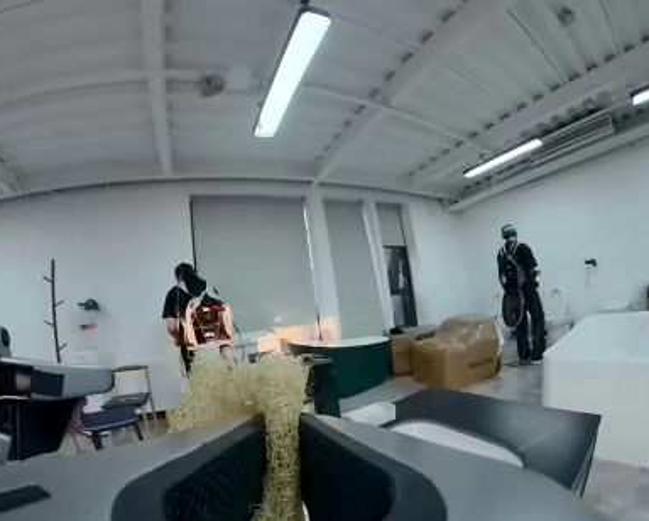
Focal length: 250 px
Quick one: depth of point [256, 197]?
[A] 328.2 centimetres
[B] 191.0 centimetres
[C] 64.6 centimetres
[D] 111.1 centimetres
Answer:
A
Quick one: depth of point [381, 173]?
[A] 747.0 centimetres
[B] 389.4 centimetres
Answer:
B
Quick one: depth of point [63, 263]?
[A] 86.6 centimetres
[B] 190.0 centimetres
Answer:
B
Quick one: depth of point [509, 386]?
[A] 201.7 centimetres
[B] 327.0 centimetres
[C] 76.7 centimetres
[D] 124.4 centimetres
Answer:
A
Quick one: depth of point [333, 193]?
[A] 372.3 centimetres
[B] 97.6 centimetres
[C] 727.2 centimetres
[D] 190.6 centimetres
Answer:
A
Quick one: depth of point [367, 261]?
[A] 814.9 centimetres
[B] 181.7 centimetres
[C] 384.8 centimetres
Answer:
C
